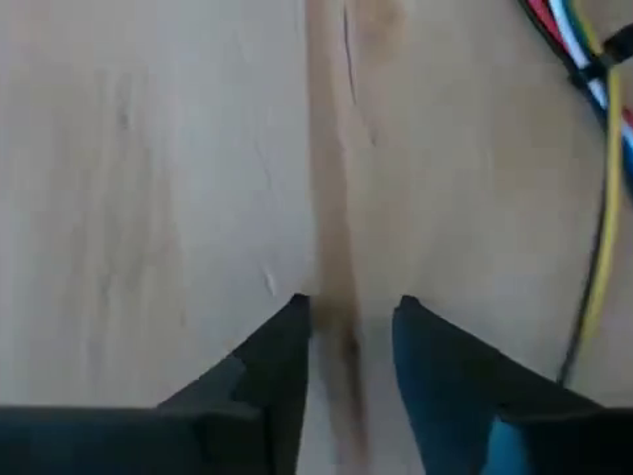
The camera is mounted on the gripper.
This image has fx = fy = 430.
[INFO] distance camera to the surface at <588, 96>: 11.9 cm.
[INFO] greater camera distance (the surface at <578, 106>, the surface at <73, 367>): The surface at <578, 106>.
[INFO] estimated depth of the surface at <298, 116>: 10.8 cm.
